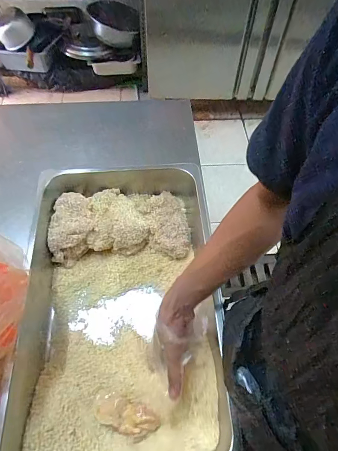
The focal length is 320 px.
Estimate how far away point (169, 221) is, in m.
0.63
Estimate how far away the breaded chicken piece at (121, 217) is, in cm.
65.3
